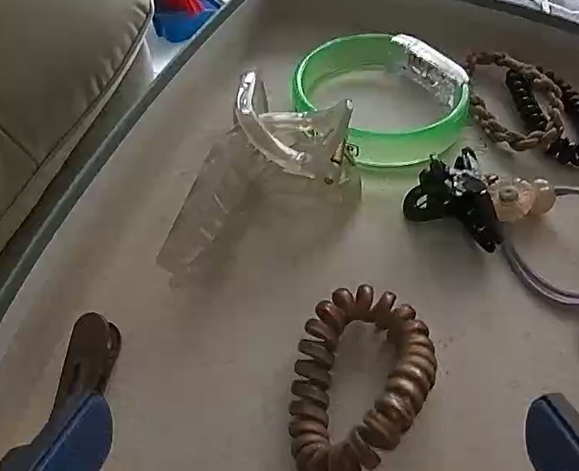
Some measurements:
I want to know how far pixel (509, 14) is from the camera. 217 mm
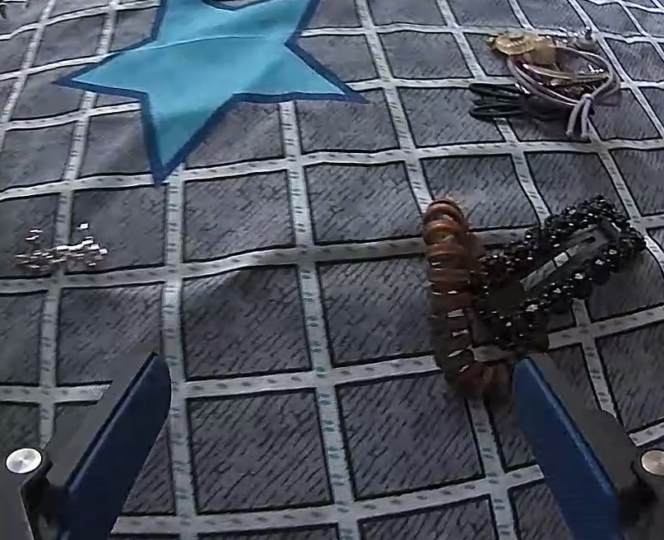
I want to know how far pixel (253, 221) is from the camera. 168 mm
